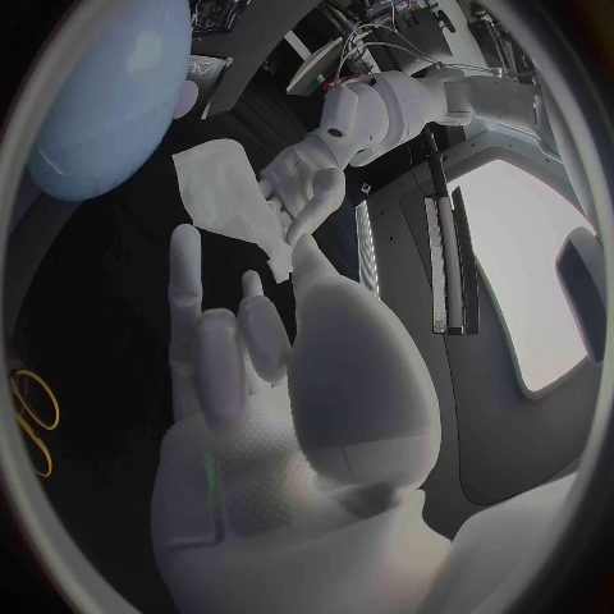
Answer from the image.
Q: Distance, point x=371, y=266 to point x=352, y=261 in metres?
A: 0.25 m
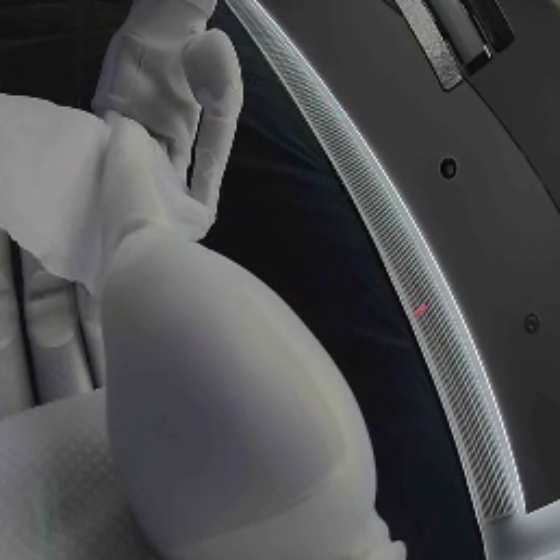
Q: Distance, point x=380, y=252 to point x=415, y=1 in metres?
A: 1.10 m
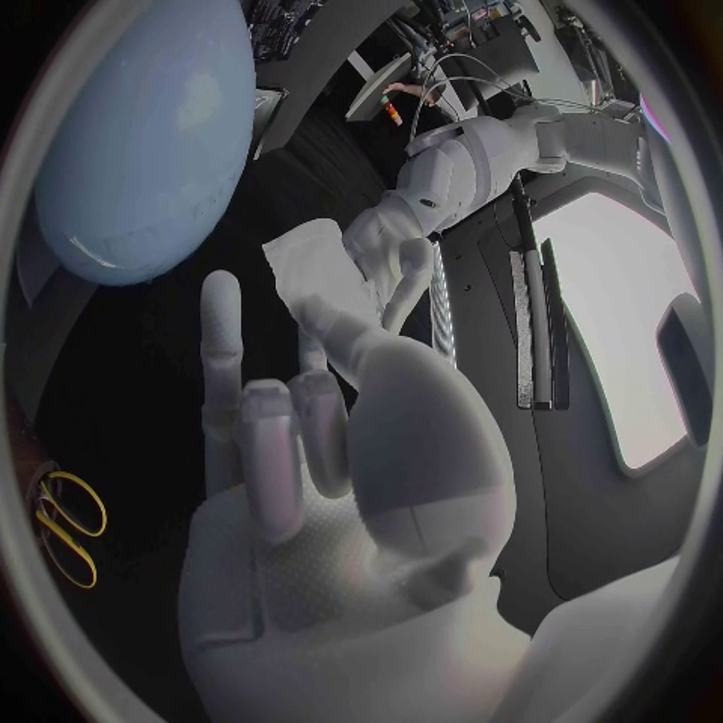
Q: Distance, point x=460, y=255 to point x=434, y=336 in metres?
A: 0.95 m
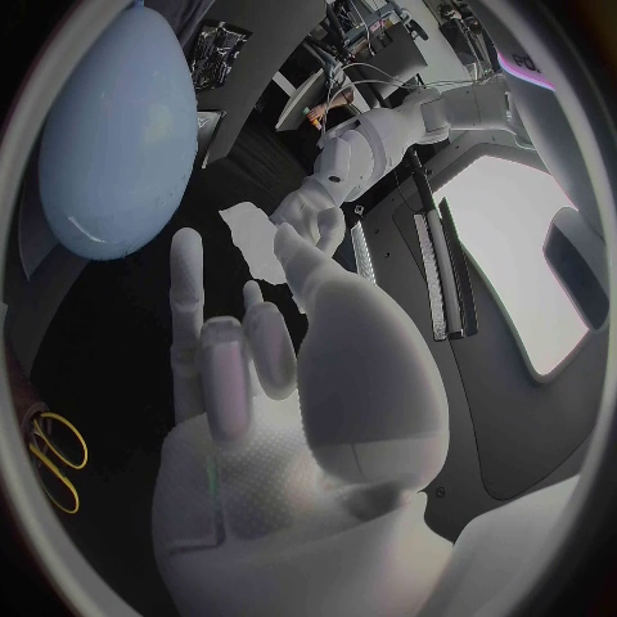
Q: Distance, point x=203, y=225 to point x=302, y=220 in metres?
A: 0.72 m
